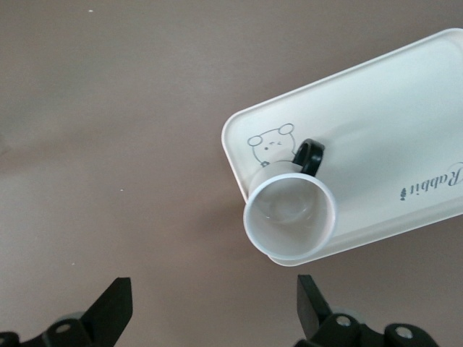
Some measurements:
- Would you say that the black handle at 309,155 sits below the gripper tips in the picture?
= no
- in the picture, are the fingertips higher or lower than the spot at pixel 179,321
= higher
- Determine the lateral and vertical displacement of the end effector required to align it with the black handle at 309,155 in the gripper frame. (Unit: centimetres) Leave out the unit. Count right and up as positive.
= 8.7, 7.3
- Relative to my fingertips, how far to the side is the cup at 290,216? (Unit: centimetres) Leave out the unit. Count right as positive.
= 8.5
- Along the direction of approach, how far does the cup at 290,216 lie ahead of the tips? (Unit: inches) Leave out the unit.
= 8.2
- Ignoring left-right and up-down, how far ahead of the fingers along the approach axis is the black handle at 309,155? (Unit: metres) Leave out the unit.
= 0.128
